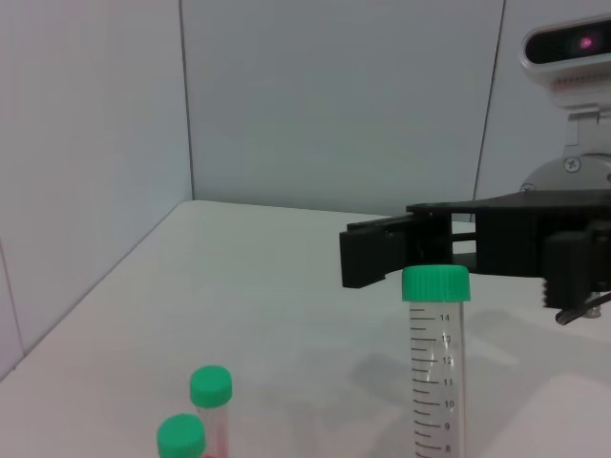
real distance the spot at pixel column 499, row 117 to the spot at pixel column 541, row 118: 46 mm
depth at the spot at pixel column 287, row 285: 590 mm
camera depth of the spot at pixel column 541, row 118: 681 mm
